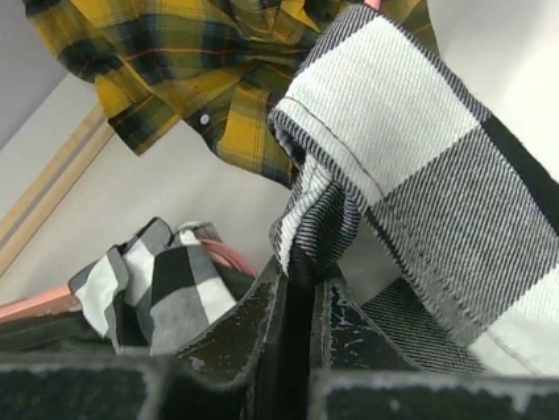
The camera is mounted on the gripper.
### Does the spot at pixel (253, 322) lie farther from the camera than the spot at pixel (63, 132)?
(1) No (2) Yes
1

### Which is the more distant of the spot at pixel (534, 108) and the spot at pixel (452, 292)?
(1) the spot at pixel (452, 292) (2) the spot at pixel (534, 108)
2

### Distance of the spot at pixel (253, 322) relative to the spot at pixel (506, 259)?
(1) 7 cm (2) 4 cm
1

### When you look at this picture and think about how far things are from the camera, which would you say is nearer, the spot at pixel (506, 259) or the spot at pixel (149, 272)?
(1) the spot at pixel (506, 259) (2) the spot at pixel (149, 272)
1

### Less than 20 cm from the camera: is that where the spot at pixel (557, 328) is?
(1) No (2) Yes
2

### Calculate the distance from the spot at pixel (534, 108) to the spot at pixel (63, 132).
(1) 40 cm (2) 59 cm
2

